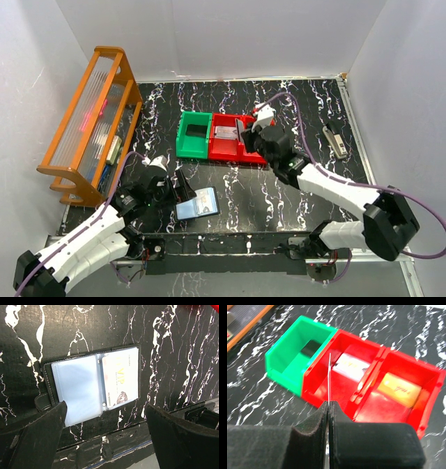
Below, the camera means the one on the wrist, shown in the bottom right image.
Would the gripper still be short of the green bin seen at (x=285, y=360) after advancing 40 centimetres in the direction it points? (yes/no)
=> no
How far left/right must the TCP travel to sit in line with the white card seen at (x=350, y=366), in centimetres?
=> About 4.7 centimetres right.
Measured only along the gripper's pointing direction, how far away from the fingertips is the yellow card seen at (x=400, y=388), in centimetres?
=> Around 11.5 centimetres forward.
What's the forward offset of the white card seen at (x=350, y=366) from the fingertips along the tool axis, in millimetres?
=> Roughly 189 millimetres.
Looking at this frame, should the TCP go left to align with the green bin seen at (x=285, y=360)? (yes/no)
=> yes
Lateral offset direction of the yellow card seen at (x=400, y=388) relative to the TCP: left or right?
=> I'd say right.
